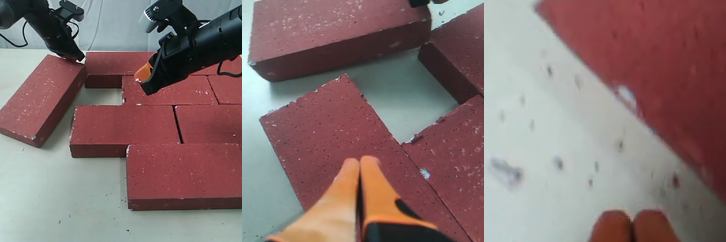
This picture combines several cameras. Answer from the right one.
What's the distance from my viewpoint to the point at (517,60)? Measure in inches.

About 8.3 inches from the camera.

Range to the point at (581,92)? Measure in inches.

Depth: 8.1 inches.

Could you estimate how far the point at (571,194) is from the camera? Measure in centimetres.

That's 20.3 centimetres.

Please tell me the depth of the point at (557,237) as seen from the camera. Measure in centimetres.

Depth: 20.1 centimetres.

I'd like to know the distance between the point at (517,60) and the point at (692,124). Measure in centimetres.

My estimate is 8.7 centimetres.

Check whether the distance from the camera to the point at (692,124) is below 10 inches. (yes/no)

Yes

